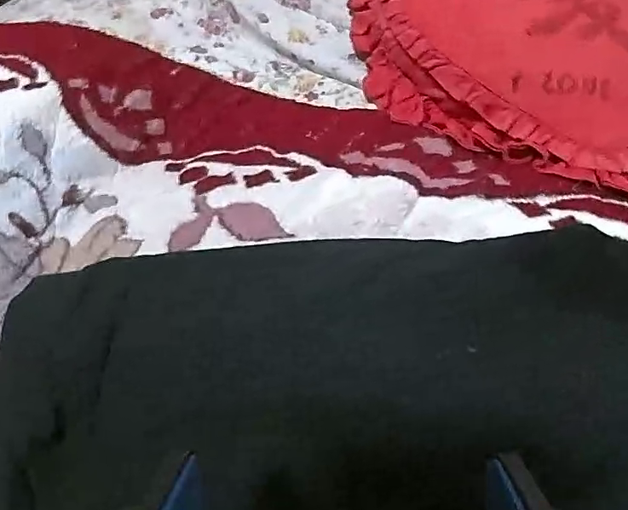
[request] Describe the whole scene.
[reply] A large black cloth item lies in the foreground on a white and dark red blanket with a floral pattern. A bright red cushion with a ruffled edge and some lettering sits at the top right, and a paler flowered fabric is visible behind. The tips of the gripper show at the bottom edge.
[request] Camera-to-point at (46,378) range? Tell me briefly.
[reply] About 208 mm.
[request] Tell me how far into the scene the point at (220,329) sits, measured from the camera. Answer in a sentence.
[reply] The camera is 213 mm from the point at (220,329).
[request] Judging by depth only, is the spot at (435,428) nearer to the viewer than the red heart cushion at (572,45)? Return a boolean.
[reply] True
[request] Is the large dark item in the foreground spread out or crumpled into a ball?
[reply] It is spread out mostly flat, with a few creases.
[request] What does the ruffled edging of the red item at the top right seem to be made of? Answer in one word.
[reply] Fabric
